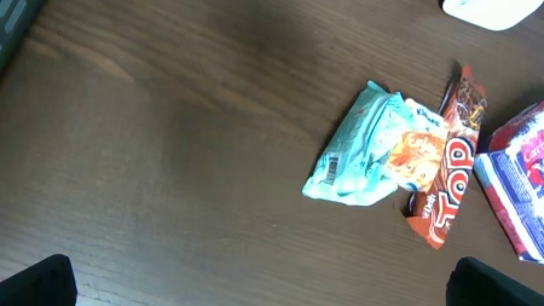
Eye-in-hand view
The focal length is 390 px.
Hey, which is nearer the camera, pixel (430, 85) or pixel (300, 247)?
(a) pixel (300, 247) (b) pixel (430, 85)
a
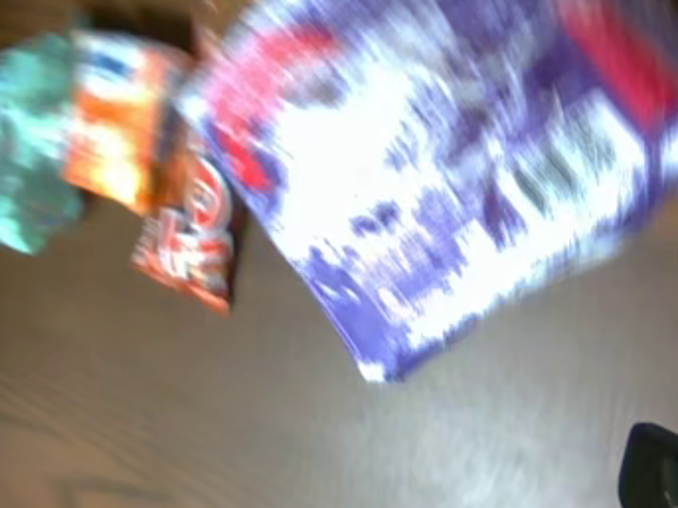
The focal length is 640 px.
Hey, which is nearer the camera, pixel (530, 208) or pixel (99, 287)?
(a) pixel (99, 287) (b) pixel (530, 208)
b
